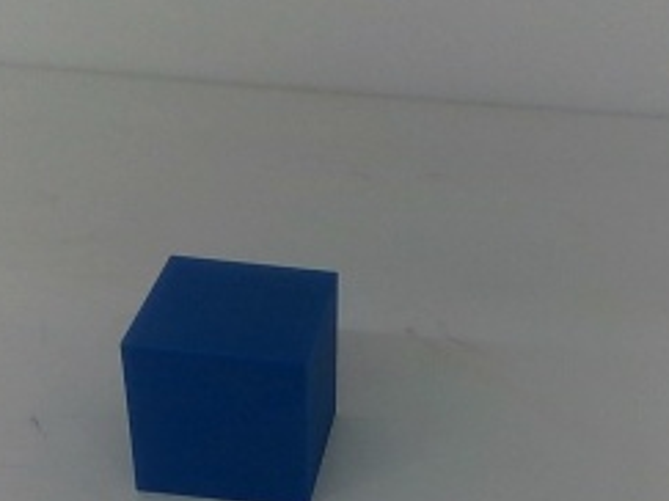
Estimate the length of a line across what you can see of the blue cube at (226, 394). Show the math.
Real size ≈ 7.1 cm
Opposite edges: (216, 496), (240, 264)
Size in pixels = √((240 - 216)² + (496 - 264)²) = 233 px
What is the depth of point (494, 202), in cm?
54.4
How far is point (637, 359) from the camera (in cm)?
44.9
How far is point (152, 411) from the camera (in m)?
0.352
